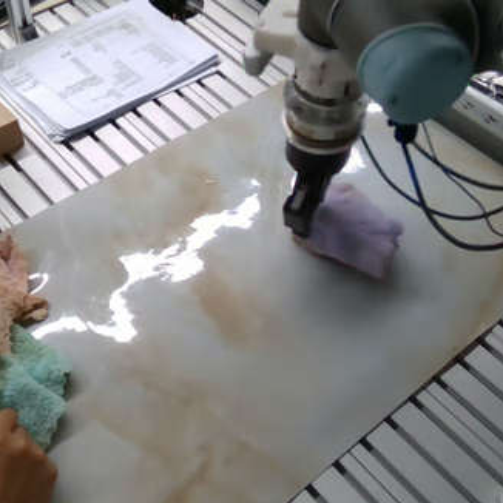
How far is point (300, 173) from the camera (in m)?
0.80
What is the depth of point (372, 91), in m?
0.56
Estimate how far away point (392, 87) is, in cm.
53.9
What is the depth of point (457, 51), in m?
0.53
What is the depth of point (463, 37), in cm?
55.6
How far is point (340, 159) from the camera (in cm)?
77.5
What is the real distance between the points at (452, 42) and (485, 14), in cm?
4.6
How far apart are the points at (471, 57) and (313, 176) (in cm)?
25.3
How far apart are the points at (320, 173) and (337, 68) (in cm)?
14.8
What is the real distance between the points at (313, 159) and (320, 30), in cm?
16.5
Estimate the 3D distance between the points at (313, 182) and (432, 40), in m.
0.29
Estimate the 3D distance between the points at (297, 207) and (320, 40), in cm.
21.6
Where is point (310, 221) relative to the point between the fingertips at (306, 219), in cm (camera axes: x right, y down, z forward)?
0.5, 0.3, -1.2
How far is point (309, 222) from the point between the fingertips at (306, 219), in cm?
1.9
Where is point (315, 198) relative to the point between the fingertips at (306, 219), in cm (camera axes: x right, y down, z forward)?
0.4, -2.0, -6.6
